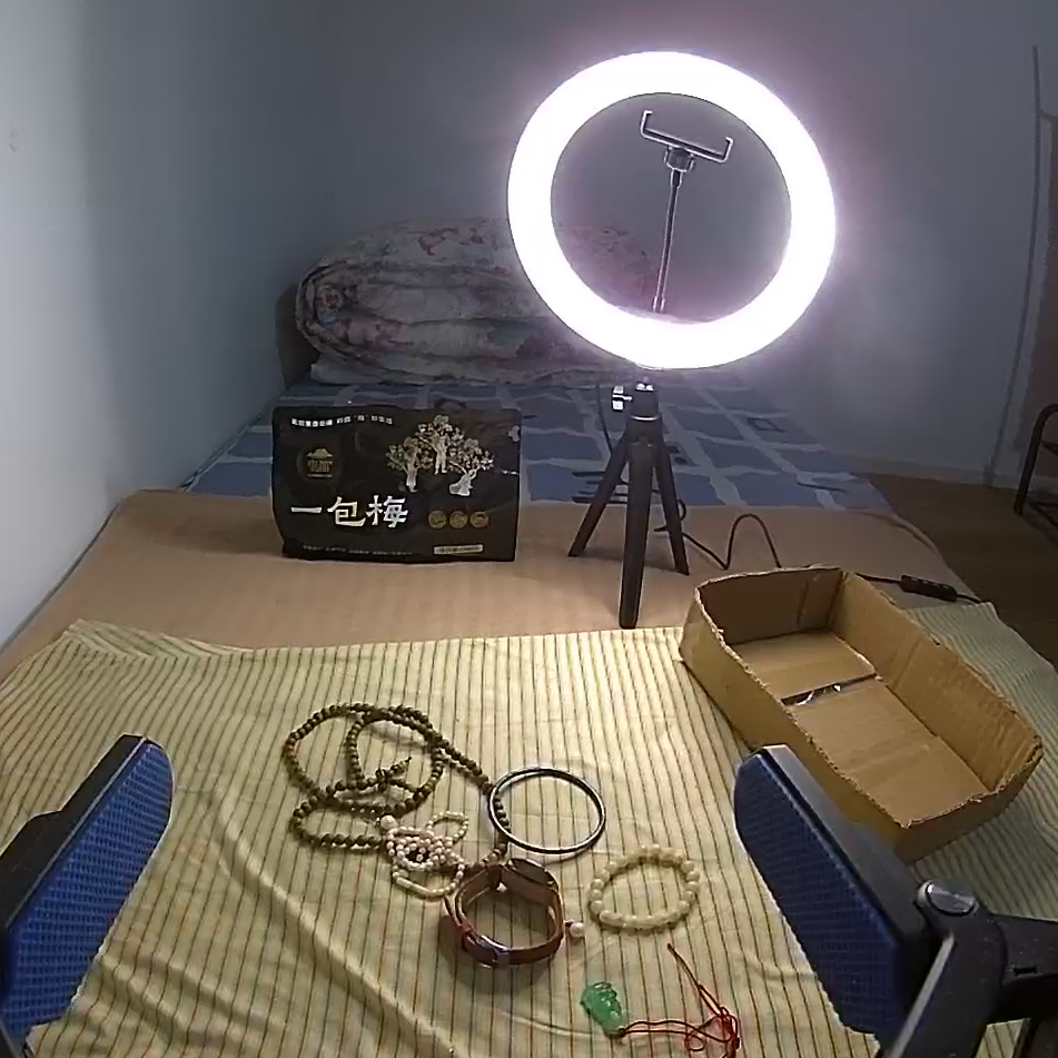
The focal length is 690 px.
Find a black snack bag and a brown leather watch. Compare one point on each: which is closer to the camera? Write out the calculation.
Black snack bag: pixel (403, 485), depth ≈ 65.2 cm
Brown leather watch: pixel (521, 877), depth ≈ 33.3 cm
Depths: 33.3 < 65.2
Closer to the camera: brown leather watch
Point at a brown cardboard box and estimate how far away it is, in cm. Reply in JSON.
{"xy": [811, 660], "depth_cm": 50.6}
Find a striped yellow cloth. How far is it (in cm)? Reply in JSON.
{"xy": [274, 1052], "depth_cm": 25.4}
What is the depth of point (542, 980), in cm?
29.2
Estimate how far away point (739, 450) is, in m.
1.043
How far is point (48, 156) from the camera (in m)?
0.502
